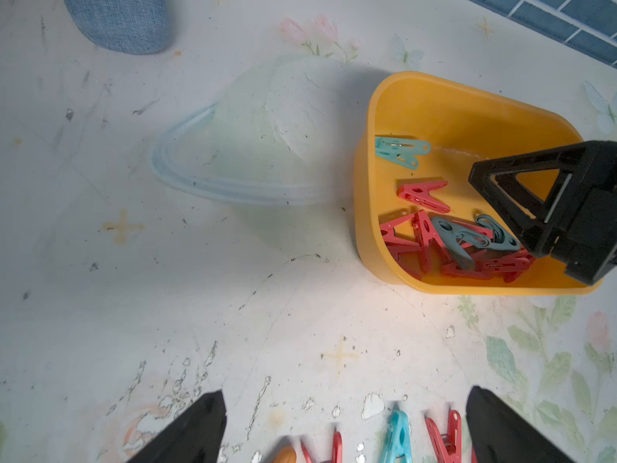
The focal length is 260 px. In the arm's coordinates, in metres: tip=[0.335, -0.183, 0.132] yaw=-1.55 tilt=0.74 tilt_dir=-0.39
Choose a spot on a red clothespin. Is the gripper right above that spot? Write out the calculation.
Red clothespin: pixel (447, 446)
Going straight down, the gripper lands at: (294, 345)
Gap right in the picture: about 0.139 m
Gap up in the picture: about -0.087 m
Picture right, in the arm's axes = (cos(yaw), sin(yaw)) = (cos(-1.55), sin(-1.55)) = (0.021, -1.000)
Picture up, in the arm's axes = (-sin(yaw), cos(yaw)) = (1.000, 0.021)
Move = gap right * picture right + gap up * picture up = 0.139 * (0.021, -1.000) + (-0.087) * (1.000, 0.021) = (-0.084, -0.141) m
New position = tip + move = (0.335, -0.183) + (-0.084, -0.141) = (0.251, -0.324) m
Distance to move = sqrt((-0.084)^2 + (-0.141)^2) = 0.164 m
Lined up (within 0.02 m)? 0.164 >= 0.02, so no
